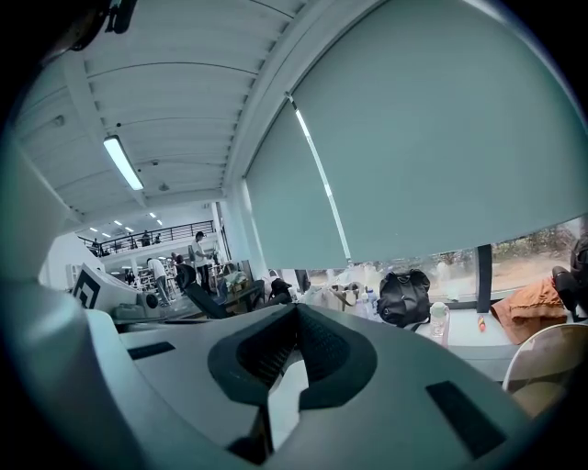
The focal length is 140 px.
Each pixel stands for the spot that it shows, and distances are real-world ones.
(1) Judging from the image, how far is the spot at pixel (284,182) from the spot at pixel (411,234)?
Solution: Approximately 1300 mm.
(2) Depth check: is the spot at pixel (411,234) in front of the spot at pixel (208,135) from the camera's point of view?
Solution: Yes.
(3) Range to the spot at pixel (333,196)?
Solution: Approximately 1012 mm.
